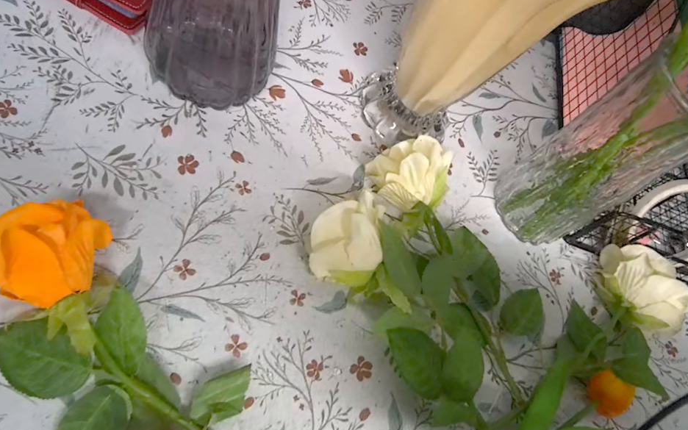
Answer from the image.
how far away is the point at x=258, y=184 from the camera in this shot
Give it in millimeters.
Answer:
399 millimeters.
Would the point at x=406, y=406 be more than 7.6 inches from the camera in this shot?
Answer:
Yep.
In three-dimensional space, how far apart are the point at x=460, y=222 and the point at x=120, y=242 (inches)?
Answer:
11.1 inches.
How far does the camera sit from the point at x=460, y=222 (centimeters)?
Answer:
45.1 centimeters.
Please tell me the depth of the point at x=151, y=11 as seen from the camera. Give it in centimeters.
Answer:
35.5 centimeters.
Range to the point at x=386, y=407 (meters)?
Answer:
0.363 meters.
